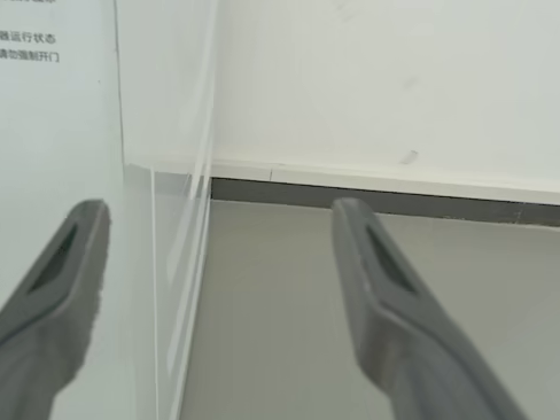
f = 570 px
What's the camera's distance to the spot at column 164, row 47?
11.3 inches.
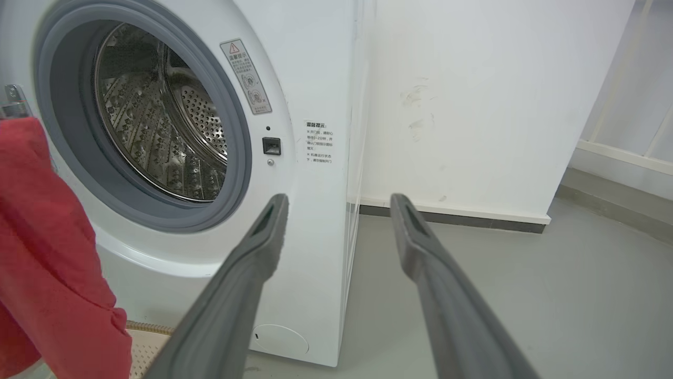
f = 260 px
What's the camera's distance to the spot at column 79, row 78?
15.3 inches.
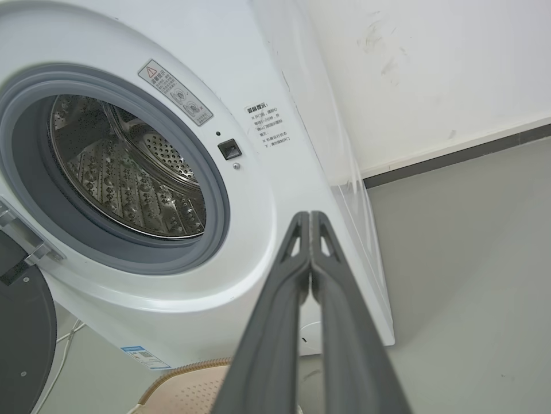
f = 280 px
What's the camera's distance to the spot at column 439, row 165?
34.6 inches.
